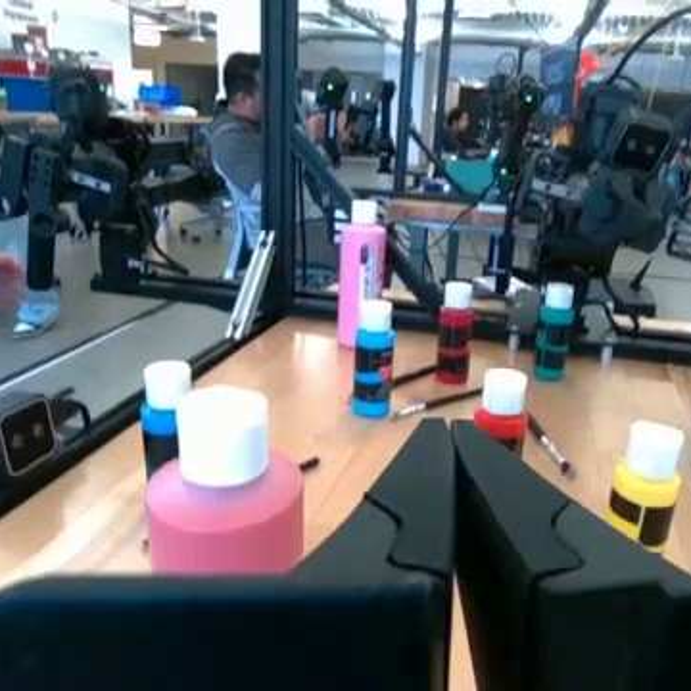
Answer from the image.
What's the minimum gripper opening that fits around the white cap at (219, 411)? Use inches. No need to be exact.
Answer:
The white cap at (219, 411): about 1 in.
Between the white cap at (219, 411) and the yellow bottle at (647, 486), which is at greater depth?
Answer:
It would be the yellow bottle.
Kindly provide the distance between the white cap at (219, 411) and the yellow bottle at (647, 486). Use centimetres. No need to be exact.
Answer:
It's about 24 cm.
